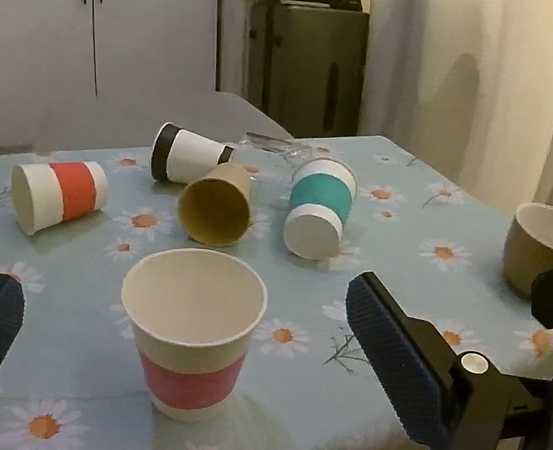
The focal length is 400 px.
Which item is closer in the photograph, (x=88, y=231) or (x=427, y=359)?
(x=427, y=359)

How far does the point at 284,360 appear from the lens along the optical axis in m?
0.284

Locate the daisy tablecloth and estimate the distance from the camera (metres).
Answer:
(382, 251), 0.417 metres

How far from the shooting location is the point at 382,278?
379 mm

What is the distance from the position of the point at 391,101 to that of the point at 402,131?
0.106 metres

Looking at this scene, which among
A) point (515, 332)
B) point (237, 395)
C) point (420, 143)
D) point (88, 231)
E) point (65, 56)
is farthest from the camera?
point (65, 56)

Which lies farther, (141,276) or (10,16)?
(10,16)

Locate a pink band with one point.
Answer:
(192, 385)

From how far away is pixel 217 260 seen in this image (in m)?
0.232

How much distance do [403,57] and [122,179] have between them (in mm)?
947

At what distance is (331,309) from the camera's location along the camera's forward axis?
33.7cm

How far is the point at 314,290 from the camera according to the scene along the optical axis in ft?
1.170

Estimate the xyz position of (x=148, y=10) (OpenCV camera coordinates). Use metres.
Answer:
(-0.469, -0.822, 1.345)

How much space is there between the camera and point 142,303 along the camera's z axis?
199mm

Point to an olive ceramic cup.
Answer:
(542, 251)

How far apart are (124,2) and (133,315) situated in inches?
58.98

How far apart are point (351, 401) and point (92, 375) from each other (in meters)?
0.175

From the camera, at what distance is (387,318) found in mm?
99

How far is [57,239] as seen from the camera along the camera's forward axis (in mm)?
362

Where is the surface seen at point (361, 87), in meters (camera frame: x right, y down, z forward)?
(0.295, -0.441, 1.282)
